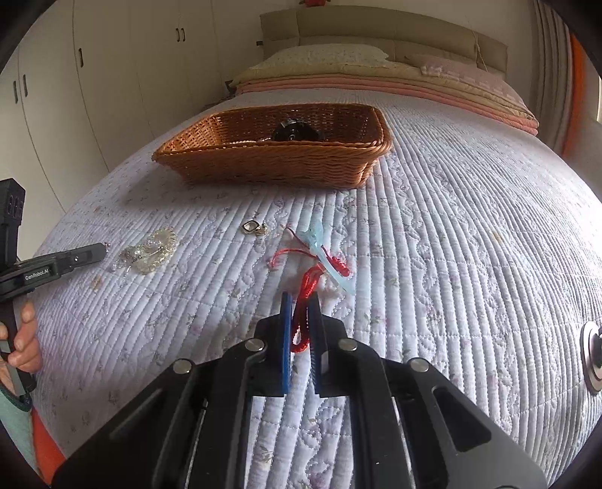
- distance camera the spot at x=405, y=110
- It's roughly 568 mm from the lens.
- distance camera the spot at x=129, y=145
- It's roughly 1004 mm from the lens.
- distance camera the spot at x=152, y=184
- It's roughly 311 mm from the lens.
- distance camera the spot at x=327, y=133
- It's roughly 331 mm from the lens.
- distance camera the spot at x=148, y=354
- It's roughly 127 mm from the lens.
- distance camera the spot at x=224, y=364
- It's roughly 67 mm from the lens.
